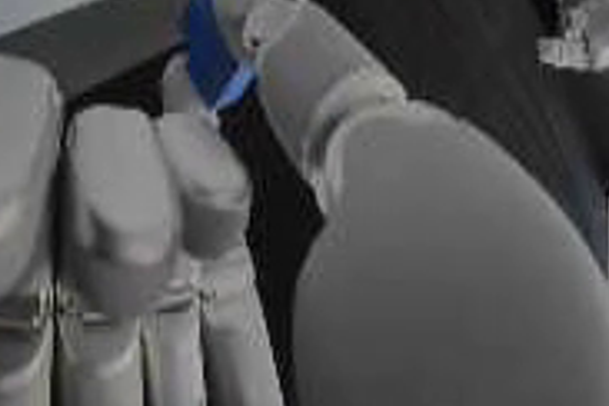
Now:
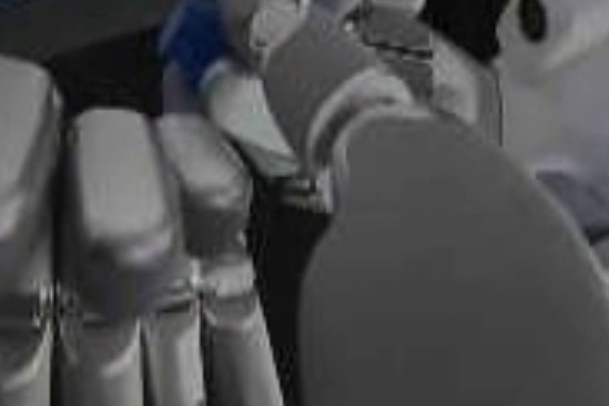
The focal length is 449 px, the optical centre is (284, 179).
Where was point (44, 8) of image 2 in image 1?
out of view
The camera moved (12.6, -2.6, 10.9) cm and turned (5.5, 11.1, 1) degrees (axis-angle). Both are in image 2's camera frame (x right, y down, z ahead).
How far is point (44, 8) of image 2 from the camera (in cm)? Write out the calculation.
Match in image 1: out of view, so can't triangulate
Depth by eye ~ 28.9 cm
